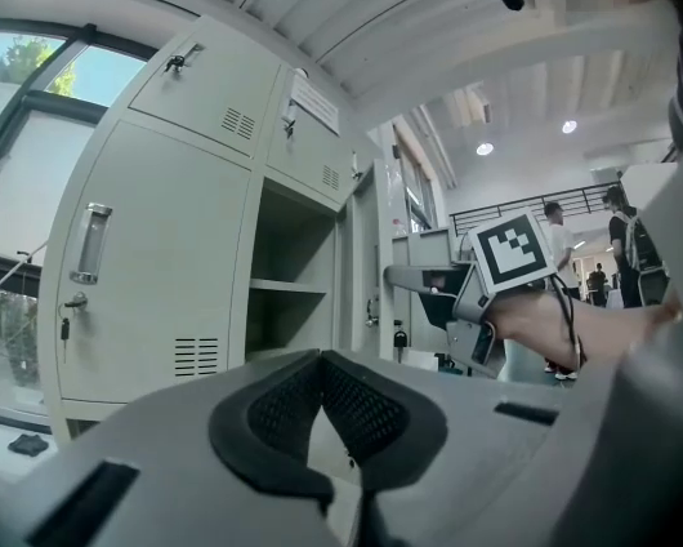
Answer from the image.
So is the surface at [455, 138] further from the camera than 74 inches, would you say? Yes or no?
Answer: Yes.
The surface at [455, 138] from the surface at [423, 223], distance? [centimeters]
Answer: About 300.7 centimeters.
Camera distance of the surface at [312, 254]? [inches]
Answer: About 24.2 inches.
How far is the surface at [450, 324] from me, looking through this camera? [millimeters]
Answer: About 209 millimeters.
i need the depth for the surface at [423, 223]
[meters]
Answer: About 4.708 meters.
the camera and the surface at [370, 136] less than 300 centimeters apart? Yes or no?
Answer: Yes.
